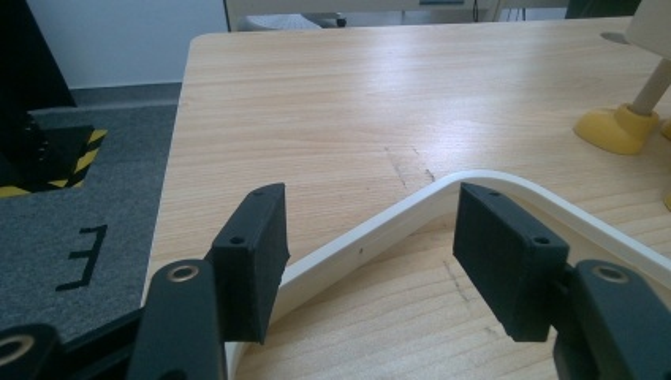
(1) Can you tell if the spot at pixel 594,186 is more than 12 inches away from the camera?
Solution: No
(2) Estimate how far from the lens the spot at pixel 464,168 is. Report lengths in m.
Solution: 0.238
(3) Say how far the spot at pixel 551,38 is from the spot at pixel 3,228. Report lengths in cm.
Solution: 131.7
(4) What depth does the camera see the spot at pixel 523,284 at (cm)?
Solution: 7.1
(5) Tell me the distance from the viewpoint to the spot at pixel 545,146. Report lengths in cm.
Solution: 26.2
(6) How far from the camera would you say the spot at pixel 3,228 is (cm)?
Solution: 93.0
